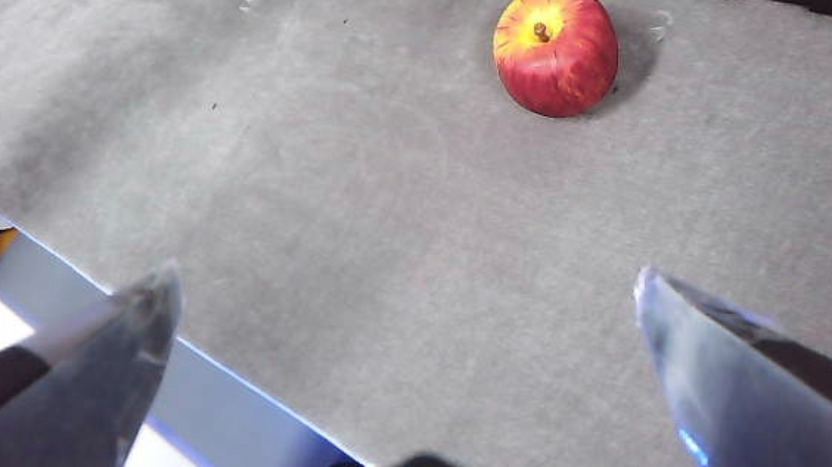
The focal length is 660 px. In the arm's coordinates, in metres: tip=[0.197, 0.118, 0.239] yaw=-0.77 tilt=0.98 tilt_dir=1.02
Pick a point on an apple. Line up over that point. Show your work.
Apple: at (558, 50)
Where the gripper would land: (555, 465)
Offset right in the picture: about 0.031 m
Offset up in the picture: about 0.192 m
Picture right, in the arm's axes = (cos(yaw), sin(yaw)) = (cos(-0.77), sin(-0.77)) = (0.718, -0.696)
Picture up, in the arm's axes = (-sin(yaw), cos(yaw)) = (0.696, 0.718)
Move = offset right * picture right + offset up * picture up = 0.031 * (0.718, -0.696) + 0.192 * (0.696, 0.718) = (0.156, 0.116) m
Target = tip + move = (0.197, 0.118) + (0.156, 0.116) = (0.353, 0.234) m
Length of the move = sqrt(0.156^2 + 0.116^2) = 0.194 m
Already lined up (within 0.02 m)? 0.194 >= 0.02, so no
